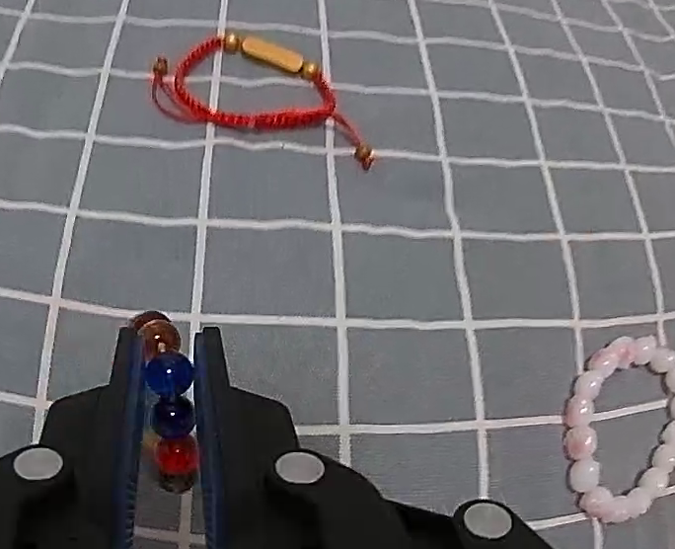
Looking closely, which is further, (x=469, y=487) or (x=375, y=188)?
(x=375, y=188)

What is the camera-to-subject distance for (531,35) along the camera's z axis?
0.307m

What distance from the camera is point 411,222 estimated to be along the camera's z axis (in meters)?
0.234

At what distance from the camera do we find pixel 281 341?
0.203m

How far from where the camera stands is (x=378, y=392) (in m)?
0.203

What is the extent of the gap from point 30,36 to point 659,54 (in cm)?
36.4

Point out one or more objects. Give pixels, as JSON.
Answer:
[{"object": "pink bead bracelet", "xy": [629, 426]}]

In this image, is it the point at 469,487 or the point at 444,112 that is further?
the point at 444,112

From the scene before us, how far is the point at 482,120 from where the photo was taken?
26.6cm

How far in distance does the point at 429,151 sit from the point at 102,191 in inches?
5.30

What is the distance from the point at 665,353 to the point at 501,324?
80 mm

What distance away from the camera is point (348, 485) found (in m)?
0.072

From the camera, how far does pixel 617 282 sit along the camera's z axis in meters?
0.241

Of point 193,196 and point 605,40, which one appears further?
point 605,40

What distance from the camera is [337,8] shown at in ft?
0.940

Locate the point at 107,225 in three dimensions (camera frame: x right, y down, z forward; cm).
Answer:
(-8.3, -1.7, 20.8)

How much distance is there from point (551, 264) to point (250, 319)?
123mm

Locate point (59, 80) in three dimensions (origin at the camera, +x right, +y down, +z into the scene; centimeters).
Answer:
(-11.8, -8.4, 23.3)
